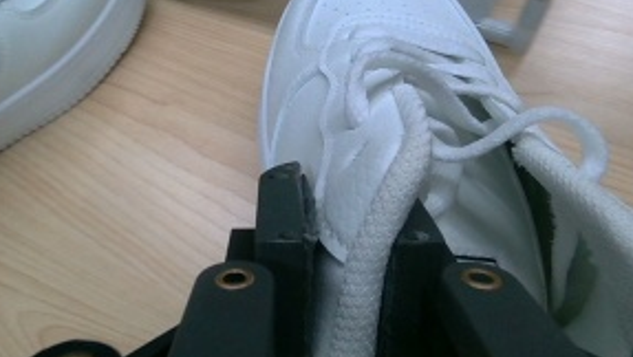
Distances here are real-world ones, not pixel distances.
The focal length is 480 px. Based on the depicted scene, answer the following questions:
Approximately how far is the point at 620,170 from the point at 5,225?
0.301 meters

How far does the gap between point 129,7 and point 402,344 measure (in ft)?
0.873

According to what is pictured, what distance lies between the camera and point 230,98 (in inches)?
10.47

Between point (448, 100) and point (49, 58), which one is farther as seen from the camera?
point (49, 58)

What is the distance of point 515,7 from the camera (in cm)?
27.9

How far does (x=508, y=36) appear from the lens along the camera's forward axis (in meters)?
0.261

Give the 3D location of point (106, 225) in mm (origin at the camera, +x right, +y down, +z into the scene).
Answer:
(-104, 24, 232)

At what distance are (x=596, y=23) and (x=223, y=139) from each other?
216 millimetres

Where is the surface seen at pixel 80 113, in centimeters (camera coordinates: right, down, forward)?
(-13.6, -3.8, 26.9)

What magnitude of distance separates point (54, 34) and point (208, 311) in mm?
235

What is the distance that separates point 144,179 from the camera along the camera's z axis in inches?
9.59

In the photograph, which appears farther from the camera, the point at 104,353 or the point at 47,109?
the point at 47,109

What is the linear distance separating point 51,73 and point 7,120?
0.034 meters

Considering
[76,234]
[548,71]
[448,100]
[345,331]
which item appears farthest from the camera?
[548,71]

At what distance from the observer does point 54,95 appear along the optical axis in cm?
25.7

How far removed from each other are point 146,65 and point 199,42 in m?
0.035

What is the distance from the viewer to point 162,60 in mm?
285

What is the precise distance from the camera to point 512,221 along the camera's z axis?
0.478ft

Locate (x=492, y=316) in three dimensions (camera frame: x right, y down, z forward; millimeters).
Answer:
(23, 18, 65)

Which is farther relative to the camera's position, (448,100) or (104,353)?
(448,100)

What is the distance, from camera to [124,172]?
24.7 centimetres

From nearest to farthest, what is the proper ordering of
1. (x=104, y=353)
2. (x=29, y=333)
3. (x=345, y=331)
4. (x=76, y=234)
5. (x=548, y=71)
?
(x=104, y=353)
(x=345, y=331)
(x=29, y=333)
(x=76, y=234)
(x=548, y=71)

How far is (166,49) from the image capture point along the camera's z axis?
288mm
